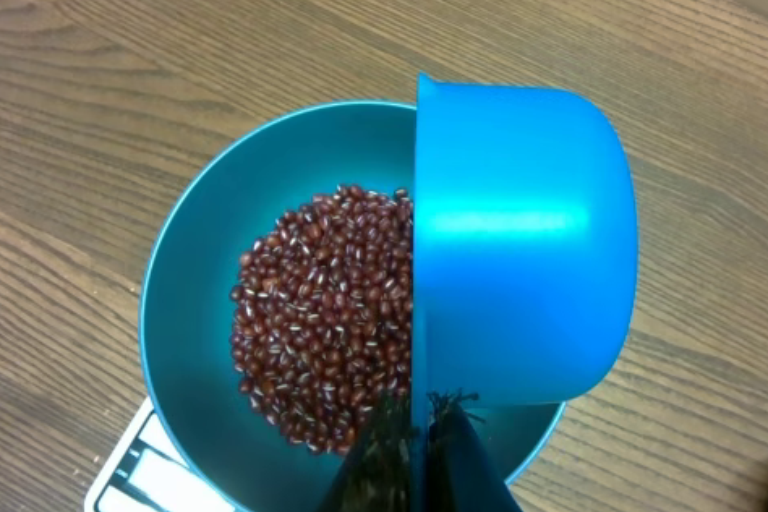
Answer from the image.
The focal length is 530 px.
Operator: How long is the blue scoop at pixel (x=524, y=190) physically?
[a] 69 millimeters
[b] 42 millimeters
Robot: [a] 69 millimeters
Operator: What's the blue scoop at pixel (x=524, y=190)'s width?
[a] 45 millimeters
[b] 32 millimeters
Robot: [a] 45 millimeters
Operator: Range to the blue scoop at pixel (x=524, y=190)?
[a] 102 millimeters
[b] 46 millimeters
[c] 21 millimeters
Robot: [a] 102 millimeters
